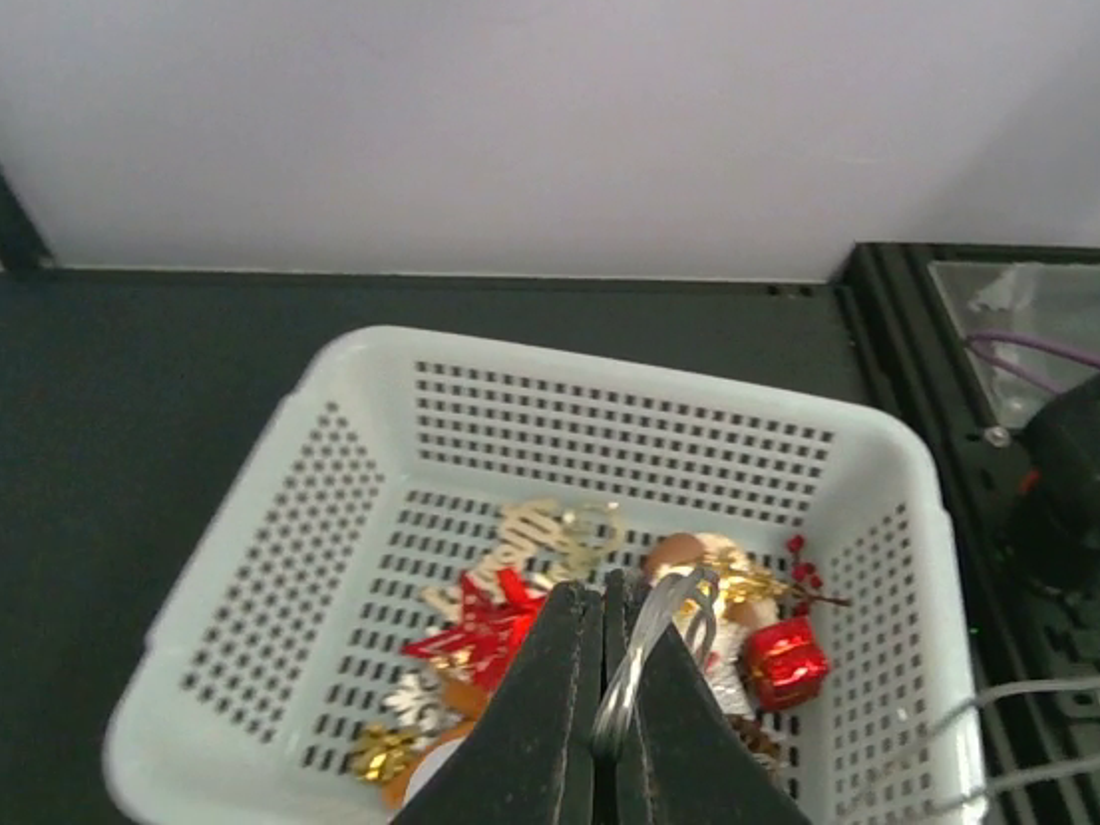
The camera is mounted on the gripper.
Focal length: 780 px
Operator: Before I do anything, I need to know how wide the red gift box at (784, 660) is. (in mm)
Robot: About 42 mm.
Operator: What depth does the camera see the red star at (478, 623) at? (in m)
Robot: About 0.438 m.
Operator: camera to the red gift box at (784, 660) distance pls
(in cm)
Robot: About 40.7 cm.
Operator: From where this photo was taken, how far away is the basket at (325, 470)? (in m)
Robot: About 0.433 m.
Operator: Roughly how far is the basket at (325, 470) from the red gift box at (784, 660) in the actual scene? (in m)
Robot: About 0.269 m.
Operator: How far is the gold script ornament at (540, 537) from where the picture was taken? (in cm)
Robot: About 48.1 cm.
